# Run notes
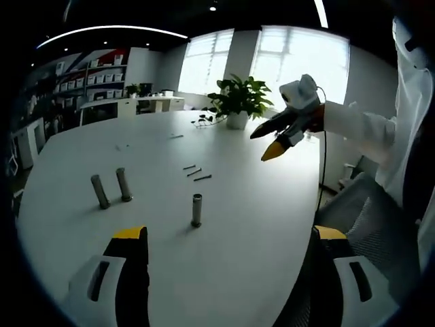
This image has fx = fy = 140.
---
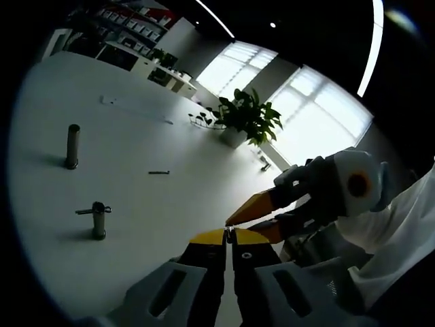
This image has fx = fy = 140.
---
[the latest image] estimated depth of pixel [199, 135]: 0.61 meters.
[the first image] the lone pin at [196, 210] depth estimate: 0.21 meters.
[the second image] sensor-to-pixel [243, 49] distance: 2.99 meters.
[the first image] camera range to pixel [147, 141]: 0.49 meters.
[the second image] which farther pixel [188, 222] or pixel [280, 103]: Pixel [280, 103].
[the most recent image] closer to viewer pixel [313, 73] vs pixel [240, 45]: Pixel [313, 73].
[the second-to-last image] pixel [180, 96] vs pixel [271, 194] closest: Pixel [271, 194].
